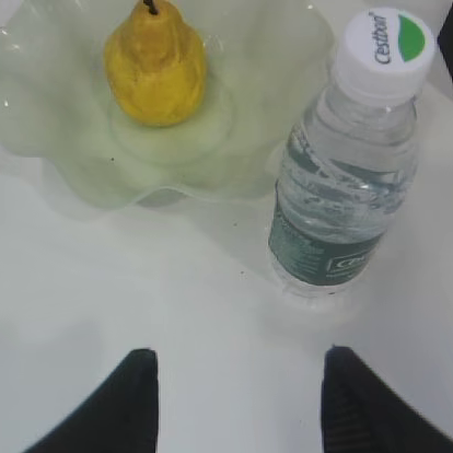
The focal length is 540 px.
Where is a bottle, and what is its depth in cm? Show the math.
Location: (350, 153)
Edges: (294, 127), (411, 180)
Span in the image = √((411 - 294)² + (180 - 127)²) = 128 px
Real span ≈ 5.4 cm
Depth = focal length · real span / span in the image = 540 · 5.4 / 128 = 22.8 cm
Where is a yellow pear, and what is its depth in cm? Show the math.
Location: (153, 55)
Edges: (105, 62), (205, 62)
Span in the image = 205 - 105 = 100 px
Real span ≈ 6.4 cm
Depth = focal length · real span / span in the image = 540 · 6.4 / 100 = 34.6 cm
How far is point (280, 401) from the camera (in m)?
0.299
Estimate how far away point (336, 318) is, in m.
0.320
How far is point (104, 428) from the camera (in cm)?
8.5
